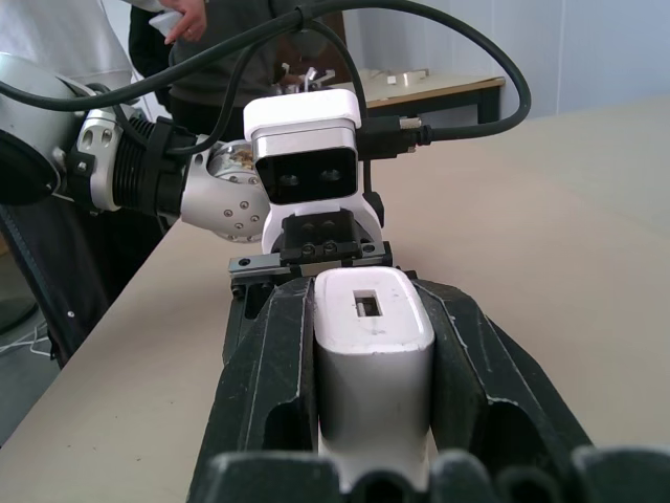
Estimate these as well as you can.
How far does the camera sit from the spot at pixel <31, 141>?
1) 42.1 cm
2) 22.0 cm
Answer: 2) 22.0 cm
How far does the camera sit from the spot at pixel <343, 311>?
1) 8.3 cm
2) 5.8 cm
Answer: 1) 8.3 cm
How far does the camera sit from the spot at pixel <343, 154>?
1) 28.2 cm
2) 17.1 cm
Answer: 2) 17.1 cm
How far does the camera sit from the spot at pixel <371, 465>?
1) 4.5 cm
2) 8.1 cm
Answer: 2) 8.1 cm
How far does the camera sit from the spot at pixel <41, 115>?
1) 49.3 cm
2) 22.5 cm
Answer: 2) 22.5 cm
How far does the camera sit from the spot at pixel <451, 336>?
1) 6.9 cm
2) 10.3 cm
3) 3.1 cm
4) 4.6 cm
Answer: 1) 6.9 cm
